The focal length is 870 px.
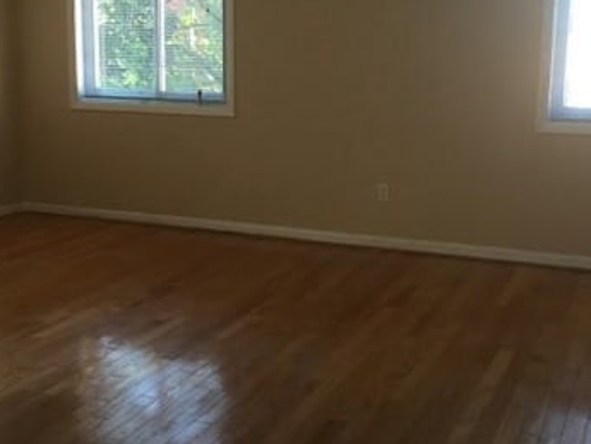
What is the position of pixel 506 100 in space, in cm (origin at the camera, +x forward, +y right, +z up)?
(540, 131, 76)

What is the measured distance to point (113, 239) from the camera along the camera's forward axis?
19.9 ft

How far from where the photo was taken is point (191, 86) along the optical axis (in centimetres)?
629

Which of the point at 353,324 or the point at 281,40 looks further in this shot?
the point at 281,40

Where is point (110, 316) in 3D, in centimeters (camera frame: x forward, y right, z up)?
(440, -93, -47)

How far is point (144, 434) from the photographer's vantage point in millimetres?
3084

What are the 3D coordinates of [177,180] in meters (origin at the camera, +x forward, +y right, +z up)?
(6.43, -0.87, 0.30)

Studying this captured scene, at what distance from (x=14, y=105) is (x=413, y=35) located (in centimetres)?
320

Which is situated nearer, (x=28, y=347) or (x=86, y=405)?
(x=86, y=405)

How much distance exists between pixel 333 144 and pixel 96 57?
79.7 inches

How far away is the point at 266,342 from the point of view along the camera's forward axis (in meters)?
4.03

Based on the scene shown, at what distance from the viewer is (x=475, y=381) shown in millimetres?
3588

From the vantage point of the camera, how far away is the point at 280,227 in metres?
6.16

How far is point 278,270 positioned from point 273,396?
192 cm

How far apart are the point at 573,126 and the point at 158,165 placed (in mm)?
2961

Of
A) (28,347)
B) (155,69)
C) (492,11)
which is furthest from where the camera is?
(155,69)

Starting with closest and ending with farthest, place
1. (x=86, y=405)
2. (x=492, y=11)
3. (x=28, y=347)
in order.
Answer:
1. (x=86, y=405)
2. (x=28, y=347)
3. (x=492, y=11)

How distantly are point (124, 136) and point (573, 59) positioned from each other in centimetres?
325

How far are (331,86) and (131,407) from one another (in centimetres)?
310

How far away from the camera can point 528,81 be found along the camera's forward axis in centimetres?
533

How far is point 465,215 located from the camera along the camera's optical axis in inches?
222

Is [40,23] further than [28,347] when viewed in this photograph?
Yes

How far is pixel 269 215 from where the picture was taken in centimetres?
618
